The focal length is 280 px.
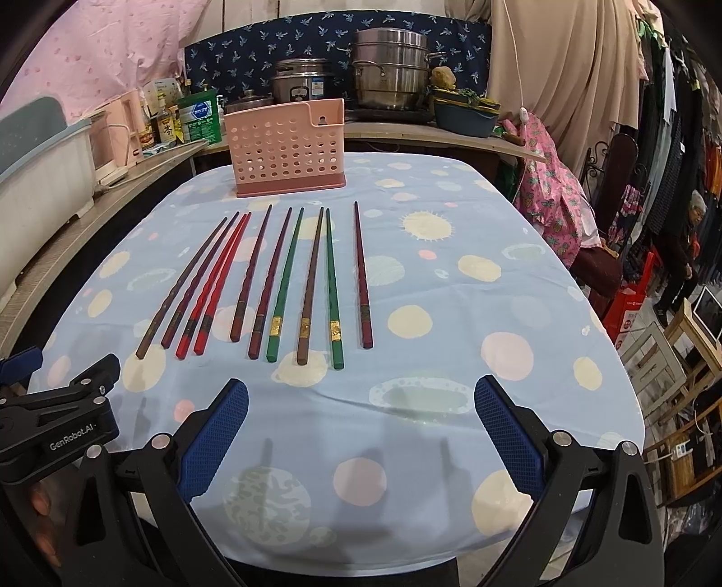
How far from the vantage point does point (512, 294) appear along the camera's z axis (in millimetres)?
244

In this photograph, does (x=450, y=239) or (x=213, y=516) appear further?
(x=450, y=239)

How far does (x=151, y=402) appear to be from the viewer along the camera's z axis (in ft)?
0.529

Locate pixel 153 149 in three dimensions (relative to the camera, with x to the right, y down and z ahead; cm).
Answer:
(-74.6, -54.7, 67.0)

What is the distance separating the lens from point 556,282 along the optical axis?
0.258m

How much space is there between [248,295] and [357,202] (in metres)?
0.213

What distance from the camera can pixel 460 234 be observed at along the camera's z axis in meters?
0.318

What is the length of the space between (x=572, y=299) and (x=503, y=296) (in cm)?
9.2

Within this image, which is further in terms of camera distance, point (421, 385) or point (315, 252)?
point (315, 252)

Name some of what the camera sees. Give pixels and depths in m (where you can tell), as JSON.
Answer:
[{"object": "blue patterned tablecloth", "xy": [451, 316], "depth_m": 0.224}, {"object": "person", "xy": [682, 253]}, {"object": "pink perforated utensil holder", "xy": [287, 145], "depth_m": 0.364}]

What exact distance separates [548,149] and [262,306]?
113.9 centimetres

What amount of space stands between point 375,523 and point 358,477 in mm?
30

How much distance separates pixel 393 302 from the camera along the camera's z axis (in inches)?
9.36

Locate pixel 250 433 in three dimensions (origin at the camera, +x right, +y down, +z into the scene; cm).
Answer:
(-7.1, 8.2, 15.4)

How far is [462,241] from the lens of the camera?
0.308m

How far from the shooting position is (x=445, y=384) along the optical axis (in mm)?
180

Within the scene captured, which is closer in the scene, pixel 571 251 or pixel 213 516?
pixel 213 516

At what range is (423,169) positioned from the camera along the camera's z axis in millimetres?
503
